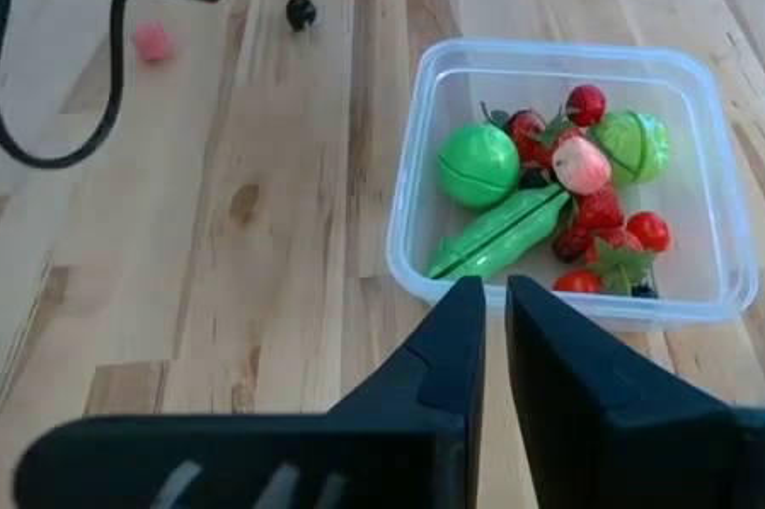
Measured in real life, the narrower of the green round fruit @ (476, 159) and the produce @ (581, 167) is the produce.
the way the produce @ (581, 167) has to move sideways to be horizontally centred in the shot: left.
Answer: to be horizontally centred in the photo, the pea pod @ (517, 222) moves left.
